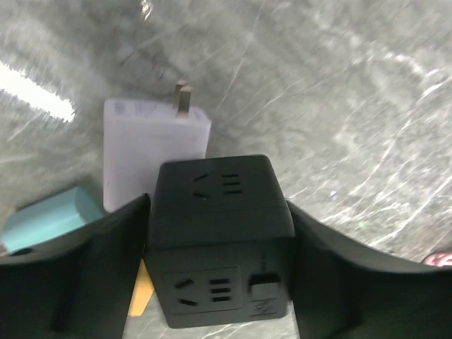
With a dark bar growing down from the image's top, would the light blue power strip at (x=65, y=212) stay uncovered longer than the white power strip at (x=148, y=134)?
Yes.
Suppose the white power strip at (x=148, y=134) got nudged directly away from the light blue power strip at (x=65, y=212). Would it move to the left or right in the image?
Right.
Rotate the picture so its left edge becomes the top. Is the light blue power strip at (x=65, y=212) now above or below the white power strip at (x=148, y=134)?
Above.
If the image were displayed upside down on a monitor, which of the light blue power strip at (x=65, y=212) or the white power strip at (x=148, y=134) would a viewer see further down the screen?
The white power strip.
